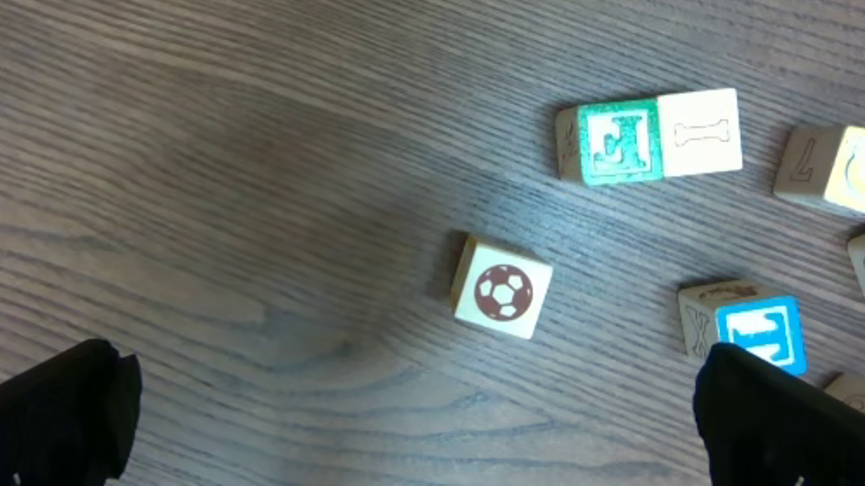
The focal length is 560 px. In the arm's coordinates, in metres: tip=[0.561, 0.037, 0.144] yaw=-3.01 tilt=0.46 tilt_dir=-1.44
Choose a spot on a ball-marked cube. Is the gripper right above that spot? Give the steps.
Ball-marked cube: pixel (500, 286)
Spot straight below the gripper: (393, 255)
Gap right in the image ≈ 0.040 m
Gap up in the image ≈ -0.007 m
Image right, in the arm's axes = (cos(yaw), sin(yaw)) = (cos(-3.01), sin(-3.01)) = (-0.991, -0.131)
Image up, in the arm's axes = (-sin(yaw), cos(yaw)) = (0.131, -0.991)
Move = gap right × image right + gap up × image up = 0.040 × (-0.991, -0.131) + (-0.007) × (0.131, -0.991) = (-0.041, 0.002) m
New position = tip + move = (0.561, 0.037) + (-0.041, 0.002) = (0.520, 0.039) m
Length of the move = √((-0.041)² + 0.002²) = 0.041 m
Lined up (within 0.02 m)? 0.041 ≥ 0.02, so no
